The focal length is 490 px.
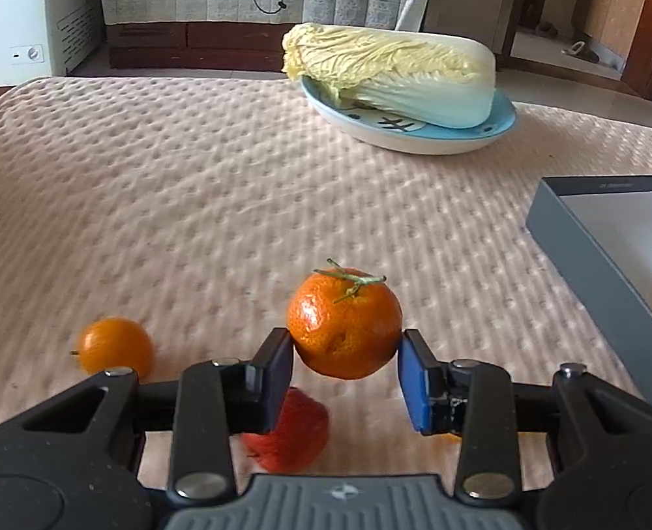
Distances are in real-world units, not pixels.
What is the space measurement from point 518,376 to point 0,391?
0.842ft

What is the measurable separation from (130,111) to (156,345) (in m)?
0.270

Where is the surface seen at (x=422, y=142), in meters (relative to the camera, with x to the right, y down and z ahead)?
(0.073, -0.093, 0.356)

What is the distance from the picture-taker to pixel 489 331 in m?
0.254

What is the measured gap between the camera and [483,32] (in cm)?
192.6

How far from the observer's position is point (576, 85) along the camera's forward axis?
216.8cm

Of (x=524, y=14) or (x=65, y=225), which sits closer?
(x=65, y=225)

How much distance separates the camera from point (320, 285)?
14.8 cm

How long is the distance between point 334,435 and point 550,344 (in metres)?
0.132

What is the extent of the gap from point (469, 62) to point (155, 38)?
1.542 m

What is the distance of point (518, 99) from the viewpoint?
187.2 cm

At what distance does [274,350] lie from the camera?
0.126 metres

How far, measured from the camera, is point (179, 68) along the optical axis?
164.0 centimetres

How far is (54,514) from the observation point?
5.2 cm

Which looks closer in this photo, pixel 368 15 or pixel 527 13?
pixel 368 15

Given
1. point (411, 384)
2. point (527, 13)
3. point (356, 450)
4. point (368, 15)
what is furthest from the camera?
point (527, 13)

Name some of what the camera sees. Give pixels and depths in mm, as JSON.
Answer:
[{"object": "napa cabbage", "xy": [394, 73], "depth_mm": 383}, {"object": "green stem", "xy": [353, 279], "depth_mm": 149}, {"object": "red fruit", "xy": [293, 435], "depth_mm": 175}, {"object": "blue plate", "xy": [501, 125], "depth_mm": 403}, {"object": "box", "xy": [570, 216], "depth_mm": 274}]

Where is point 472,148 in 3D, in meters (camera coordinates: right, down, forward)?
(0.121, -0.095, 0.382)
